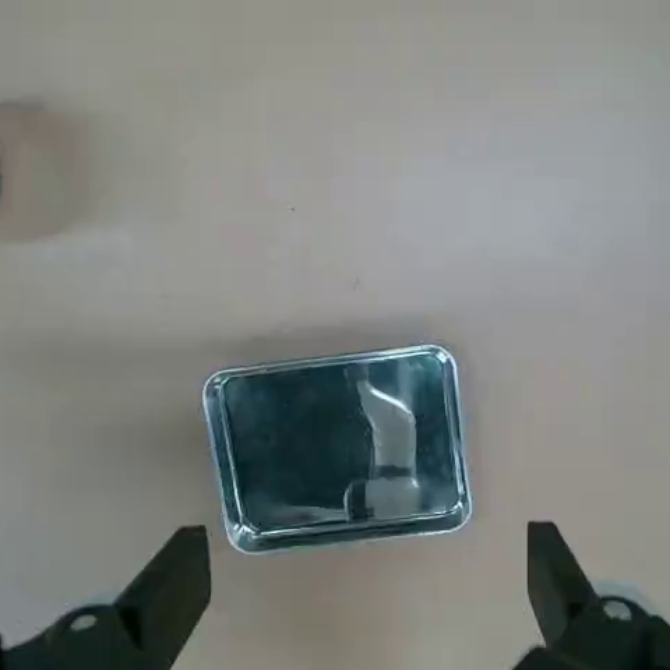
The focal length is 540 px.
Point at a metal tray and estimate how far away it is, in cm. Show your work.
Pixel: (337, 447)
Edge pixels: (216, 463), (461, 435)
Size in the image = √((461 - 216)² + (463 - 435)²) = 247 px
Physical size ≈ 26.6 cm
Distance from the camera = focal length · physical size / size in the image = 540 · 26.6 / 247 = 58.2 cm
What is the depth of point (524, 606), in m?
0.608
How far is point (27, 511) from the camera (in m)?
0.599
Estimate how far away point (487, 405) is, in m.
0.579
